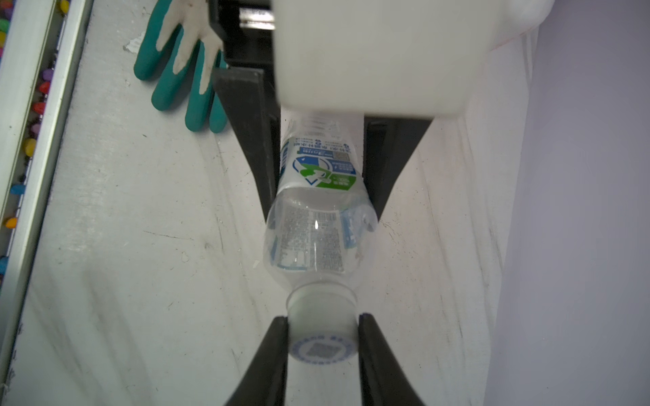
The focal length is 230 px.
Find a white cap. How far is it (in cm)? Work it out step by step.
Location: (321, 305)
Endpoints: (289, 324), (357, 322)
Size in pixels = √((357 − 289)² + (324 − 322)²) = 68 px
Physical size ≈ 2.6 cm
Distance from the camera = focal length × physical size / size in pixels = 230 × 2.6 / 68 = 8.8 cm
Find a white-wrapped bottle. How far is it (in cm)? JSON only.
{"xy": [321, 222], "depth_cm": 10.7}
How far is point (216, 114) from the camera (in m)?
0.230
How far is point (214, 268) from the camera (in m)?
0.253
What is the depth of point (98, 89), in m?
0.206
